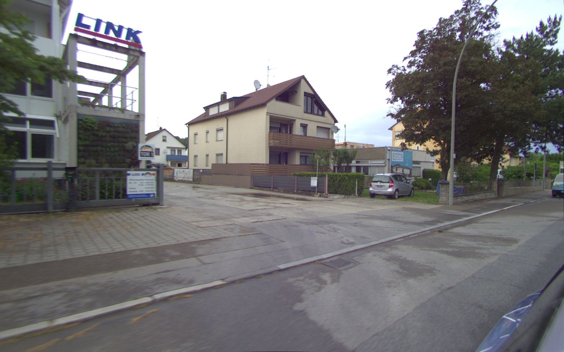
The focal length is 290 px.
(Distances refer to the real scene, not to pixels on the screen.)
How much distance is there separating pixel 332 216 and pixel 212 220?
4.00 meters

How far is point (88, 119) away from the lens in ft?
37.3

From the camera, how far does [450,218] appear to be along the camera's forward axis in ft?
33.4

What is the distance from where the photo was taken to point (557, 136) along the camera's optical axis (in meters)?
20.4

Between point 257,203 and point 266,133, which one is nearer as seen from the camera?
point 257,203

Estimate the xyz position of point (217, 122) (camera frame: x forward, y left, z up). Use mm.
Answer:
(31303, 6494, 5168)

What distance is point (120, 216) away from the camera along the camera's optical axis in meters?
8.81

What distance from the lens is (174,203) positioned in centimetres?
1266

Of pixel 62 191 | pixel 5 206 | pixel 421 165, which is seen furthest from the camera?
pixel 421 165

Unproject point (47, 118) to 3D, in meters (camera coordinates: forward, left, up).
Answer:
(13.68, 10.84, 2.45)

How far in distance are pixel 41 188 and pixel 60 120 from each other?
4606 millimetres

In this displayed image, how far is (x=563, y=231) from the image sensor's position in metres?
7.83

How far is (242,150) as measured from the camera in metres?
27.7

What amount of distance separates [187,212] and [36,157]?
27.8ft

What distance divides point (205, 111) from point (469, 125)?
2656cm

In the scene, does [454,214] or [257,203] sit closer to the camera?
[454,214]

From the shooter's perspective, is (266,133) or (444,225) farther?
(266,133)

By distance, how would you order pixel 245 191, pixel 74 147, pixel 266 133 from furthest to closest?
pixel 266 133
pixel 245 191
pixel 74 147

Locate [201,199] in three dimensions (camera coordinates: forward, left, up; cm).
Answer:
(1531, 404, -134)

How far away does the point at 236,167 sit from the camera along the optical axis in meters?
25.0

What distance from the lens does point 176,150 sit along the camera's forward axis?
57.6 meters

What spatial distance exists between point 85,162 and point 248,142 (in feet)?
53.6

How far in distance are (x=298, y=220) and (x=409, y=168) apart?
2934 cm
